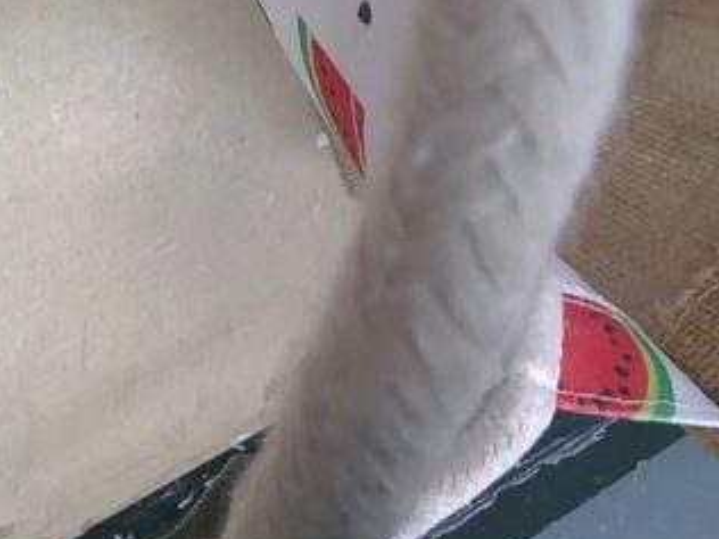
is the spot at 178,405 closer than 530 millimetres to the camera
Yes

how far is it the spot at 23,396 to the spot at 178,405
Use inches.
2 inches

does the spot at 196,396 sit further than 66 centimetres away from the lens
No

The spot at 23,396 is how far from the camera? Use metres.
0.26 metres

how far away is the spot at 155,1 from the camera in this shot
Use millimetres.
230 millimetres

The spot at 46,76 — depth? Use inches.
9 inches

